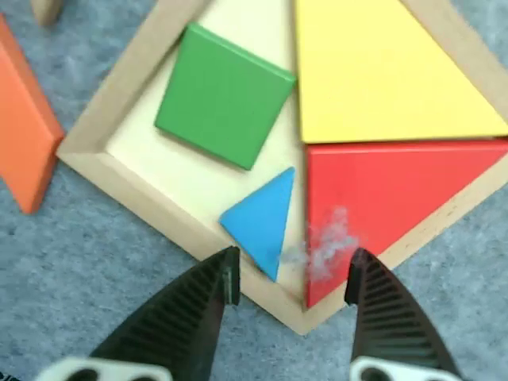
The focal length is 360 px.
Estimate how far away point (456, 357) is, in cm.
16.8
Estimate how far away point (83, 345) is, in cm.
17.1
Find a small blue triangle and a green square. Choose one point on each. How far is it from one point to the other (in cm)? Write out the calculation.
Small blue triangle: pixel (255, 221), depth ≈ 13.2 cm
Green square: pixel (225, 97), depth ≈ 11.4 cm
Offset in the image plane ≈ 4.2 cm
Depth offset = 13.2 − 11.4 = 1.8 cm
Total distance = √(offset in the image plane² + depth offset²) = √(4.2² + 1.8²) = 4.6 cm
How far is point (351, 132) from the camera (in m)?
0.118
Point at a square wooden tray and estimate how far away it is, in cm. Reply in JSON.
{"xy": [178, 190], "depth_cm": 13.7}
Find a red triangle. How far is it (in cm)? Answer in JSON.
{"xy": [389, 186], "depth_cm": 12.5}
